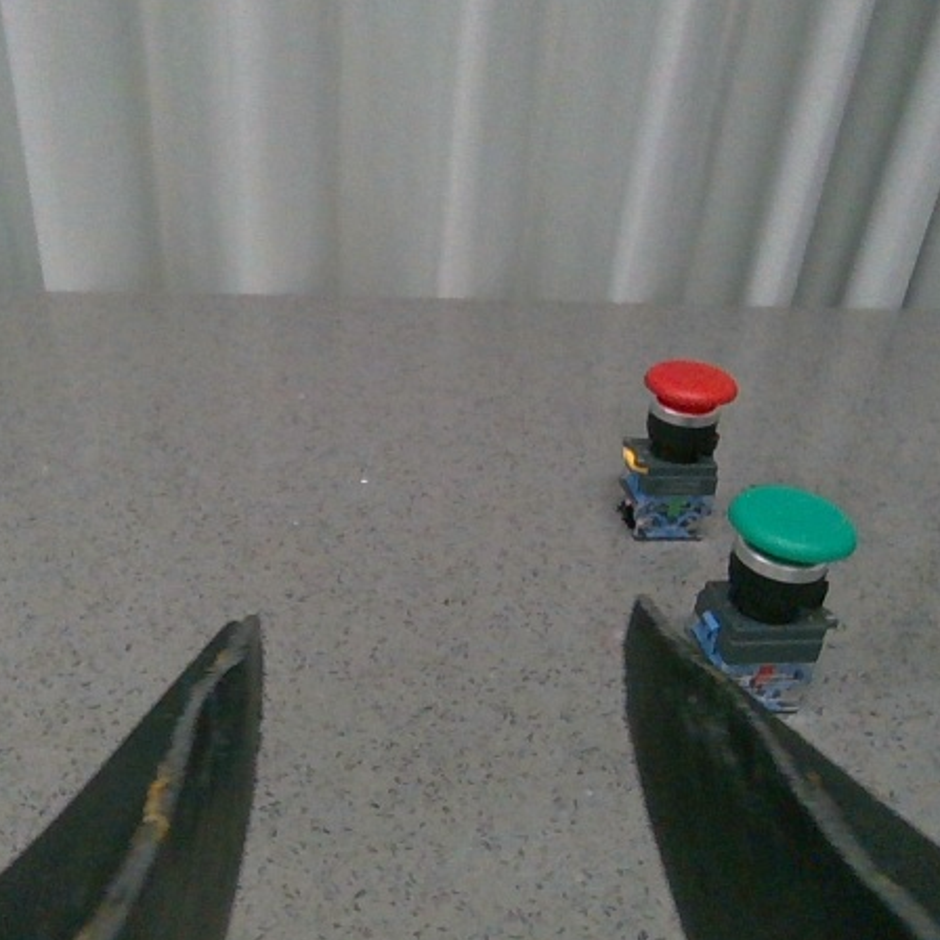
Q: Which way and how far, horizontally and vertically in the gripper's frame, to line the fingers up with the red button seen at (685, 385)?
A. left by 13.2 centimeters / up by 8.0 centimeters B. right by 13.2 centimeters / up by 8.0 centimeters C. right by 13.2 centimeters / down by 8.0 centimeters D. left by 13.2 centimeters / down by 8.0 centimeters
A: C
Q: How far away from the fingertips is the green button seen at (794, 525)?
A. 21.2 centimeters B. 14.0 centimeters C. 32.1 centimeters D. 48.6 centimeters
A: A
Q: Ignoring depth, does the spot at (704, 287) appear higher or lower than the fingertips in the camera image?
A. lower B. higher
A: B
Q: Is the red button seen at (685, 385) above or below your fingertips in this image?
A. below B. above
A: B
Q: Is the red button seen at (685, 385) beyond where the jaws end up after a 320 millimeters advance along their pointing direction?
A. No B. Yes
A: A
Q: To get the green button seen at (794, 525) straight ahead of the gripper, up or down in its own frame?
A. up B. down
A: B
